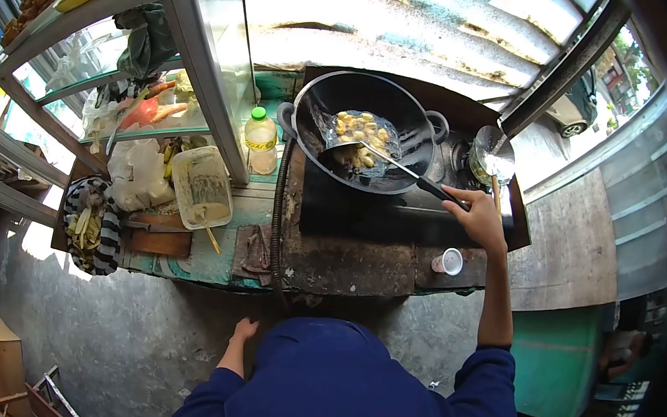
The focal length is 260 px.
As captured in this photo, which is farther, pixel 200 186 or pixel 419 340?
pixel 419 340

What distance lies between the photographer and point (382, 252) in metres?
0.695

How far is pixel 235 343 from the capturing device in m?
0.511

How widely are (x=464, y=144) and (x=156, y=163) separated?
972mm

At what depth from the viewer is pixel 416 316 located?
141.2 cm

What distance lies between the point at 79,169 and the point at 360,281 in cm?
90.3

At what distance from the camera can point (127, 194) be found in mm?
553

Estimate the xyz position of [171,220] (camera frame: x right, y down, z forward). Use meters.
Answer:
(-0.441, 0.032, 0.597)

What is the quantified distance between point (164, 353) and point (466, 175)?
168.1 cm

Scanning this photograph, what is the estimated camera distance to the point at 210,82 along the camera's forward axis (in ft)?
1.038

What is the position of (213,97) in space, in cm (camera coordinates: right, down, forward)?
(-18.7, -18.1, 34.6)

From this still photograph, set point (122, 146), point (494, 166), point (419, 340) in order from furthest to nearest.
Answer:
point (419, 340), point (494, 166), point (122, 146)

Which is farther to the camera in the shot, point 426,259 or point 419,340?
point 419,340

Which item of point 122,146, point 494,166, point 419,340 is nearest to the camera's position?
point 122,146

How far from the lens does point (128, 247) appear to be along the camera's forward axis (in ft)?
1.817

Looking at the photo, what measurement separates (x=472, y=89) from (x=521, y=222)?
18.50 inches

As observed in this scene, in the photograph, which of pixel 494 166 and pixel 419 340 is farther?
pixel 419 340

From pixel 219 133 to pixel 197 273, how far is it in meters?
0.378

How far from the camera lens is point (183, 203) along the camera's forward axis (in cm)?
57.5

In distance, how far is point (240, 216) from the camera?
0.658 meters

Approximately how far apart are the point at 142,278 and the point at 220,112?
4.469ft

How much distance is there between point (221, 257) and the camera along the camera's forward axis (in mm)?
615

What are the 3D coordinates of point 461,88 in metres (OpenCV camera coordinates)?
(0.429, -0.384, 0.687)
